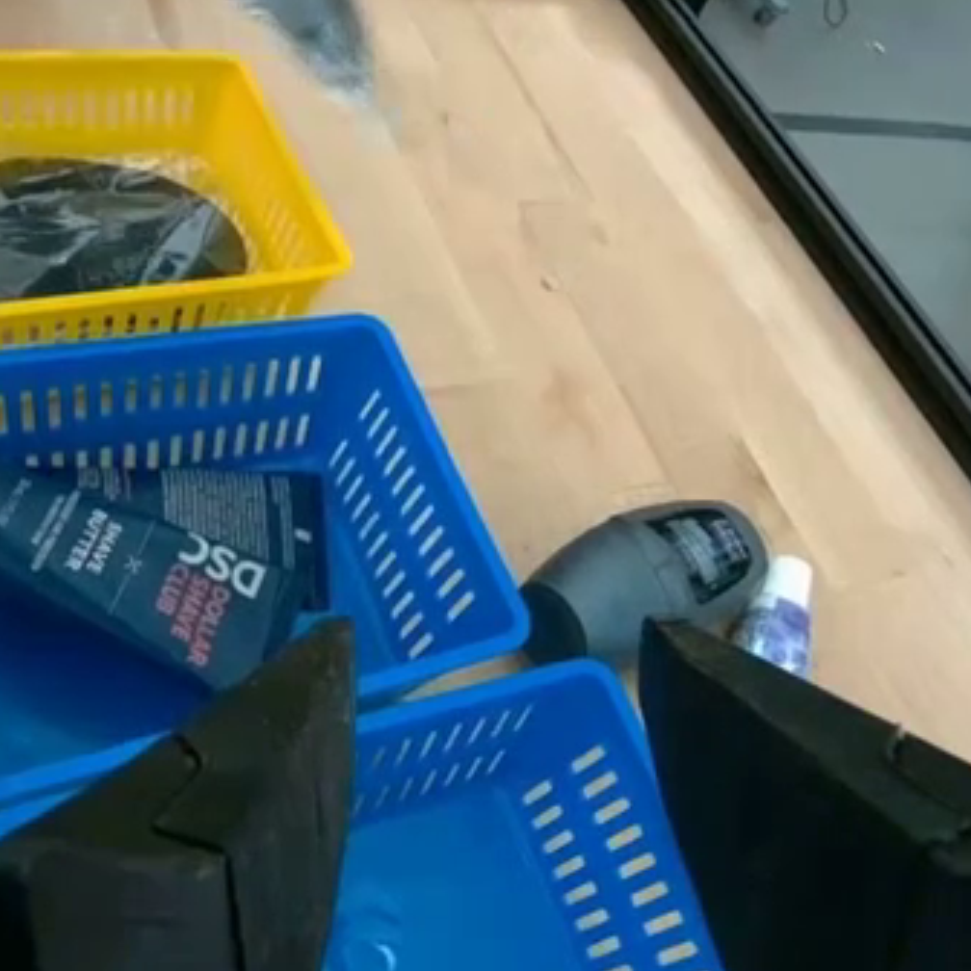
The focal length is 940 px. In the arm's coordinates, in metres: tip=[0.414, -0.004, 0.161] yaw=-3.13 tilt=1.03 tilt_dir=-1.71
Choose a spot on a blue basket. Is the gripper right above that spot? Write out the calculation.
Blue basket: at (7, 706)
Going straight down, the gripper lands at: (291, 948)
Gap right in the picture ≈ -0.079 m
Gap up in the picture ≈ 0.053 m
Picture right, in the arm's axes = (cos(yaw), sin(yaw)) = (cos(-3.13), sin(-3.13)) = (-1.000, -0.012)
Picture up, in the arm's axes = (-sin(yaw), cos(yaw)) = (0.012, -1.000)
Move = gap right × picture right + gap up × picture up = -0.079 × (-1.000, -0.012) + 0.053 × (0.012, -1.000) = (0.080, -0.052) m
Target = tip + move = (0.414, -0.004) + (0.080, -0.052) = (0.494, -0.056) m
Length of the move = √(0.080² + (-0.052)²) = 0.095 m
Lined up (within 0.02 m)? 0.095 ≥ 0.02, so no
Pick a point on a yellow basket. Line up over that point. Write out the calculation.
Yellow basket: at (108, 102)
Going straight down, the gripper lands at: (291, 948)
Gap right in the picture ≈ -0.093 m
Gap up in the picture ≈ 0.259 m
Picture right, in the arm's axes = (cos(yaw), sin(yaw)) = (cos(-3.13), sin(-3.13)) = (-1.000, -0.012)
Picture up, in the arm's axes = (-sin(yaw), cos(yaw)) = (0.012, -1.000)
Move = gap right × picture right + gap up × picture up = -0.093 × (-1.000, -0.012) + 0.259 × (0.012, -1.000) = (0.096, -0.258) m
Target = tip + move = (0.414, -0.004) + (0.096, -0.258) = (0.510, -0.262) m
Length of the move = √(0.096² + (-0.258)²) = 0.275 m
Already lined up (within 0.02 m)? 0.275 ≥ 0.02, so no
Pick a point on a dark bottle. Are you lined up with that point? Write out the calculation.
Dark bottle: at (27, 533)
Going straight down, the gripper lands at: (291, 948)
Gap right in the picture ≈ -0.076 m
Gap up in the picture ≈ 0.074 m
Picture right, in the arm's axes = (cos(yaw), sin(yaw)) = (cos(-3.13), sin(-3.13)) = (-1.000, -0.012)
Picture up, in the arm's axes = (-sin(yaw), cos(yaw)) = (0.012, -1.000)
Move = gap right × picture right + gap up × picture up = -0.076 × (-1.000, -0.012) + 0.074 × (0.012, -1.000) = (0.077, -0.073) m
Target = tip + move = (0.414, -0.004) + (0.077, -0.073) = (0.491, -0.077) m
Length of the move = √(0.077² + (-0.073)²) = 0.106 m
Lined up (within 0.02 m)? 0.106 ≥ 0.02, so no
